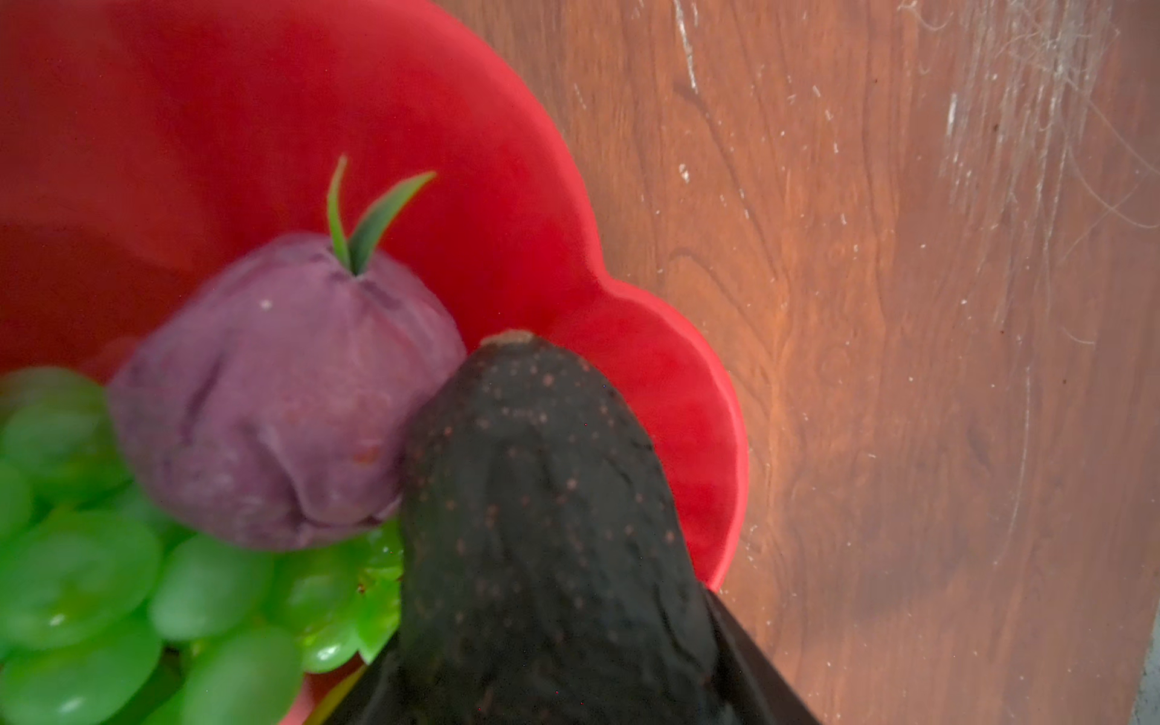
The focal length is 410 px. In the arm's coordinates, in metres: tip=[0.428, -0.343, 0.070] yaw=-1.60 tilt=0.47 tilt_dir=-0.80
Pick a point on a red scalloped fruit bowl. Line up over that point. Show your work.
Red scalloped fruit bowl: pixel (183, 114)
Going straight down, the gripper lands at: (516, 503)
Gap right in the image ≈ -0.072 m
Gap up in the image ≈ 0.101 m
Image right, in the arm's axes = (cos(yaw), sin(yaw)) = (cos(-1.60), sin(-1.60)) = (-0.029, -1.000)
Image up, in the arm's axes = (-sin(yaw), cos(yaw)) = (1.000, -0.029)
Move = gap right × image right + gap up × image up = -0.072 × (-0.029, -1.000) + 0.101 × (1.000, -0.029) = (0.103, 0.069) m
Target = tip + move = (0.428, -0.343) + (0.103, 0.069) = (0.531, -0.274) m
Distance to move = √(0.103² + 0.069²) = 0.124 m
Lined up to begin with (within 0.02 m)? 0.124 ≥ 0.02, so no
